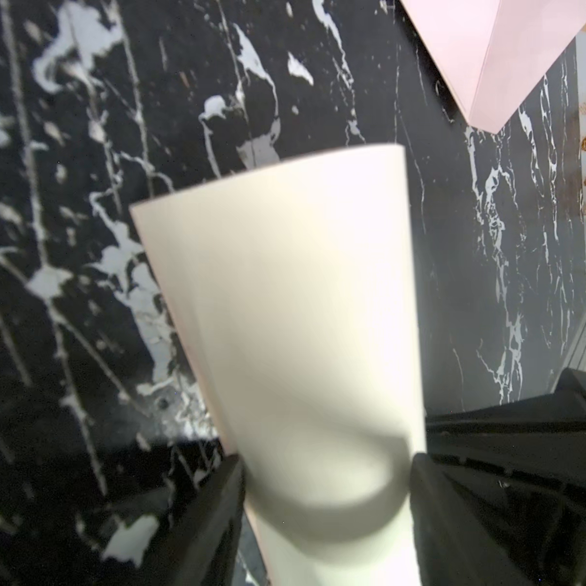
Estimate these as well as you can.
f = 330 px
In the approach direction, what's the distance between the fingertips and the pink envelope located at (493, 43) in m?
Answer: Approximately 0.173 metres
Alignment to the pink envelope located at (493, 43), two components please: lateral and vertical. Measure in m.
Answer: Right by 0.098 metres, up by 0.121 metres
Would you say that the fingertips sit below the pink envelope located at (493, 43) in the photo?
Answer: Yes
